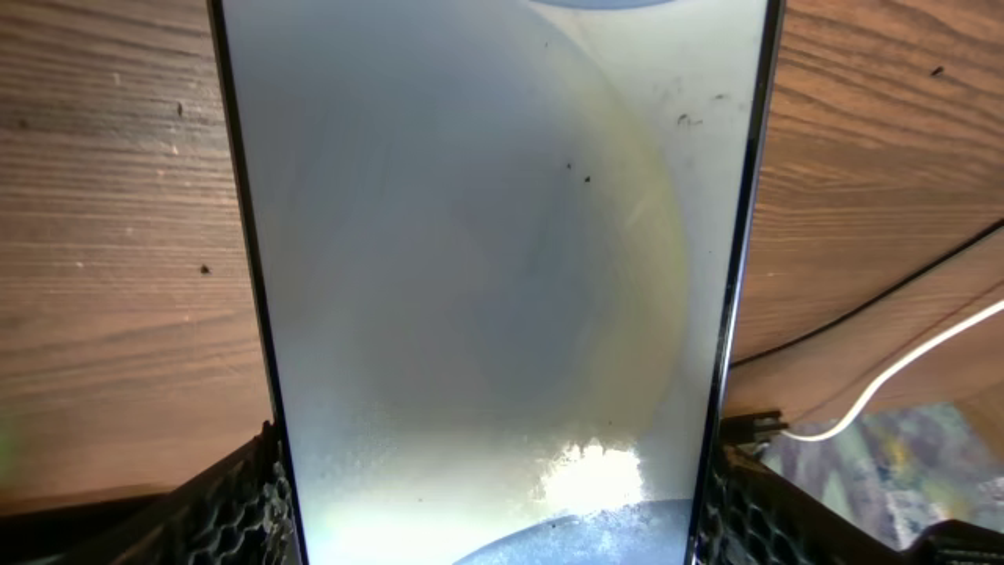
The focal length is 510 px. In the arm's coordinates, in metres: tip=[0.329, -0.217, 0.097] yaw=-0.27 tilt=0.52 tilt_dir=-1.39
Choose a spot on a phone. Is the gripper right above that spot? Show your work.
Phone: at (496, 148)
Spot straight below the gripper: (498, 463)
Error right in the image ~ 0.005 m
Error up in the image ~ 0.052 m
Image right, in the arm's axes = (cos(yaw), sin(yaw)) = (cos(-0.27), sin(-0.27)) = (0.964, -0.267)
Image up, in the arm's axes = (-sin(yaw), cos(yaw)) = (0.267, 0.964)
Move = error right * image right + error up * image up = 0.005 * (0.964, -0.267) + 0.052 * (0.267, 0.964) = (0.019, 0.049) m
New position = tip + move = (0.329, -0.217) + (0.019, 0.049) = (0.348, -0.168) m
Distance to move = sqrt(0.019**2 + 0.049**2) = 0.053 m
Lined up (within 0.02 m)? 0.053 >= 0.02, so no
